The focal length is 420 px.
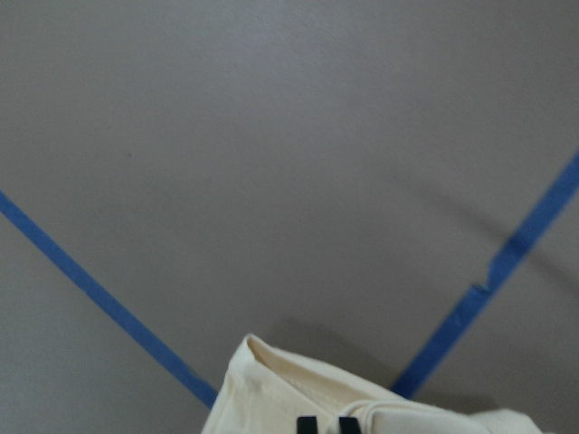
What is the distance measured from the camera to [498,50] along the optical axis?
19.0cm

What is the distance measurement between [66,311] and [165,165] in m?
0.105

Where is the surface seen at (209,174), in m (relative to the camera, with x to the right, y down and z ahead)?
(-0.044, -0.022, 0.225)

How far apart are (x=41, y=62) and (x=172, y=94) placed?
0.096m

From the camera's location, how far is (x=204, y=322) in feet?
0.727

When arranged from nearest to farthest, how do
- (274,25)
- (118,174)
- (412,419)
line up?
(412,419) → (274,25) → (118,174)

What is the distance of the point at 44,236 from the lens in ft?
0.825

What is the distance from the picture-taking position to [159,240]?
0.759 ft

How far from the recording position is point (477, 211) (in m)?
0.191

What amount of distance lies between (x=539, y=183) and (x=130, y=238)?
209 millimetres

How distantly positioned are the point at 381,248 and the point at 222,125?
10.5 cm

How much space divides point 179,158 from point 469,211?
0.151 metres

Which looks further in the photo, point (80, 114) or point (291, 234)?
point (80, 114)

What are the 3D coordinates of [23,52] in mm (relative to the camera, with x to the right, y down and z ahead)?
(-167, -102, 261)

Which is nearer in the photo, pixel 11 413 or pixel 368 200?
pixel 368 200

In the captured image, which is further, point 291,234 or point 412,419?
point 291,234

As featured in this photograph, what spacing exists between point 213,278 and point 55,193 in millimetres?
115

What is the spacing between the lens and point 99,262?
0.241 metres

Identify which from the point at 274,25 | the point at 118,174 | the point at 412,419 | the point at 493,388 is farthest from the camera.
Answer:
the point at 118,174

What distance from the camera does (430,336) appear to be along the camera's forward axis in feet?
0.635

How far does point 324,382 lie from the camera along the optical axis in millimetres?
172

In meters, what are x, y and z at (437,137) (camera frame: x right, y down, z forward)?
(0.068, -0.036, 0.195)

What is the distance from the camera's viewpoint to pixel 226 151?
0.730ft
